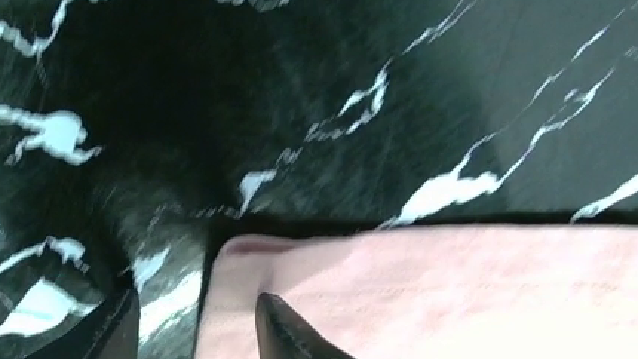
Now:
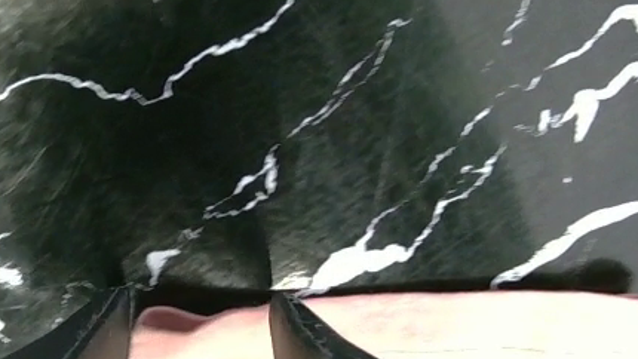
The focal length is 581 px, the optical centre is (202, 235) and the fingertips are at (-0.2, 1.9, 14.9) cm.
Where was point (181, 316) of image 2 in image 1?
[266, 245]
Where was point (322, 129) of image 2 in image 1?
[439, 45]
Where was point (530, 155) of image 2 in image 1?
[633, 82]
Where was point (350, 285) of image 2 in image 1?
[438, 216]
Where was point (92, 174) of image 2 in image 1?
[197, 86]
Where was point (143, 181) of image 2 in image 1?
[249, 96]
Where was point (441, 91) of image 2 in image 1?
[563, 7]
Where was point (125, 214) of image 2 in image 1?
[225, 132]
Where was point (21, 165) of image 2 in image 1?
[122, 72]
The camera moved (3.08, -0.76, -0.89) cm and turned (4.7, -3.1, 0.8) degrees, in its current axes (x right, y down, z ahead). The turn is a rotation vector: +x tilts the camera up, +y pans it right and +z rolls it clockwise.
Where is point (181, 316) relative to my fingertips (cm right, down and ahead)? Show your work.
In image 1: (266, 245)
Lens distortion: small
Without the rotation = (266, 245) rotated by (-4.7, 3.1, -0.8) degrees = (299, 292)
Parallax in x = 299 − 181 = 118 px
Pixels from centre = 299 − 202 = 97 px
Depth = (focal length × move right − pixels from centre × move ahead) / parallax = (581 × 3.08 − 97 × (-0.89)) / 118 = (1789.48 − (-86.33)) / 118 = 1875.81 / 118 = 15.9 cm
Right of the camera = (x − centre x) × depth / focal length = (181 − 202) × 15.9 / 581 = -0.6 cm
Down from the camera = (y − centre y) × depth / focal length = (316 − 235) × 15.9 / 581 = 2.2 cm
From the fingertips = (right, down, depth) − fingertips = (-0.6, 2.2, 15.9) − (-0.2, 1.9, 14.9) = (-0.4, 0.3, 1.0) cm
Between the fingers? yes
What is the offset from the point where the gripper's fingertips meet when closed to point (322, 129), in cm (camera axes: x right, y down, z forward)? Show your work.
In image 1: (439, 45)
Lens distortion: small
Without the rotation = (439, 45) rotated by (-4.7, 3.1, -0.8) degrees = (468, 89)
Parallax in x = 468 − 322 = 146 px
Pixels from centre = 468 − 202 = 266 px
Depth = (focal length × move right − pixels from centre × move ahead) / parallax = (581 × 3.08 − 266 × (-0.89)) / 146 = (1789.48 − (-236.74)) / 146 = 2026.22 / 146 = 13.9 cm
Right of the camera = (x − centre x) × depth / focal length = (322 − 202) × 13.9 / 581 = 2.9 cm
Down from the camera = (y − centre y) × depth / focal length = (129 − 235) × 13.9 / 581 = -2.5 cm
From the fingertips = (right, down, depth) − fingertips = (2.9, -2.5, 13.9) − (-0.2, 1.9, 14.9) = (3.1, -4.4, -1.0) cm
Between the fingers? no
